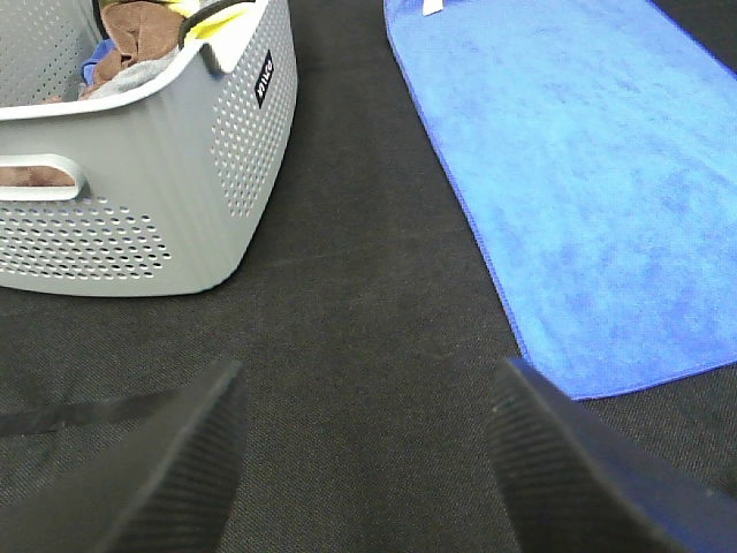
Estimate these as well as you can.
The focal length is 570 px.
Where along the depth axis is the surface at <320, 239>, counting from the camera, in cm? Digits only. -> 49.0
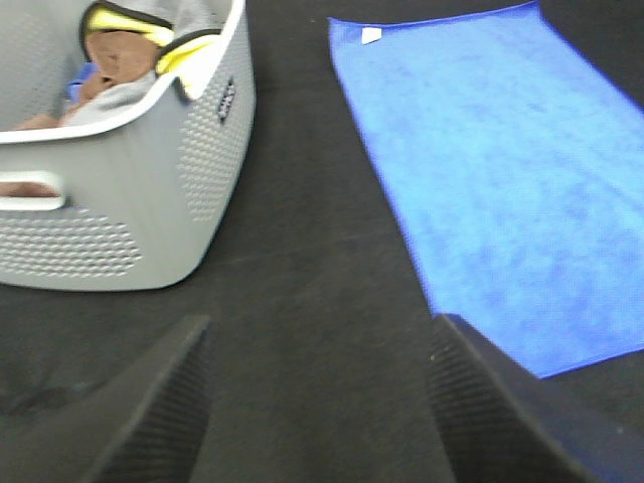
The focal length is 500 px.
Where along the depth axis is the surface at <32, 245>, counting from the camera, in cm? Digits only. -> 40.7
